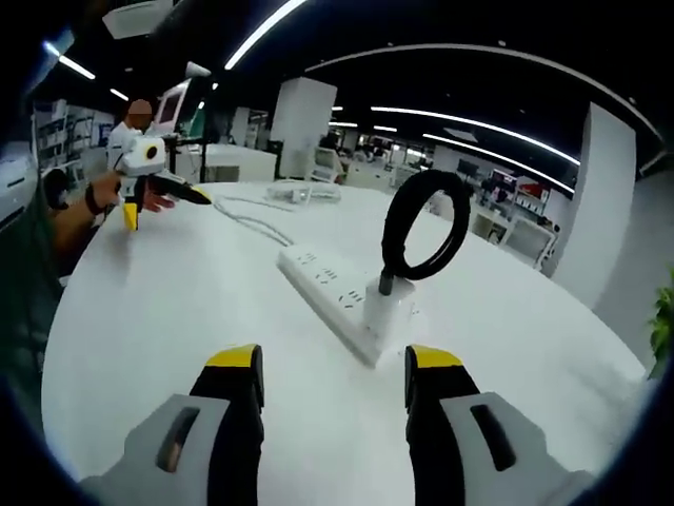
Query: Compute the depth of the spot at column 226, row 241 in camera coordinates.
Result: The spot at column 226, row 241 sits about 13.8 inches away.
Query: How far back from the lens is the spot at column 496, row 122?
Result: 115.7 inches from the camera.
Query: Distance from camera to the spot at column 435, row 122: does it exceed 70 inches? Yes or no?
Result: Yes
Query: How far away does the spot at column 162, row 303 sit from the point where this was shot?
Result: Looks like 7.7 inches.
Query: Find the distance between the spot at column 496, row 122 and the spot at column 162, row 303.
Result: About 197.9 inches.
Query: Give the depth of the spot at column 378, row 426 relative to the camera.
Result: I'd estimate 5.5 inches.
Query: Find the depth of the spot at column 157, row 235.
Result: The spot at column 157, row 235 sits about 12.3 inches away.
